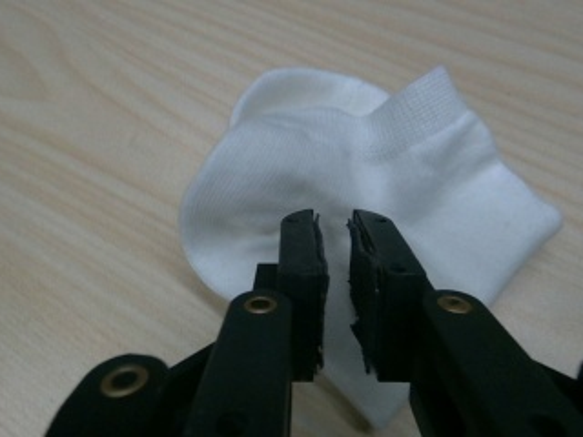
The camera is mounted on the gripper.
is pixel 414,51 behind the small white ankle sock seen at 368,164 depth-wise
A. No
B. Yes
B

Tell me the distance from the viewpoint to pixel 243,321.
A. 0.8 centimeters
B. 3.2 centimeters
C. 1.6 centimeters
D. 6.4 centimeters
D

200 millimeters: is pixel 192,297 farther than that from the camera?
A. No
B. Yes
A

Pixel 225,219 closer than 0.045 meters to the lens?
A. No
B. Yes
A

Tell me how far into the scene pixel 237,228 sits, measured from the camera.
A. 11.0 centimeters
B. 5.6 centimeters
A

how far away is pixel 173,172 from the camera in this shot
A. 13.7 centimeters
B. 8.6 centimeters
A

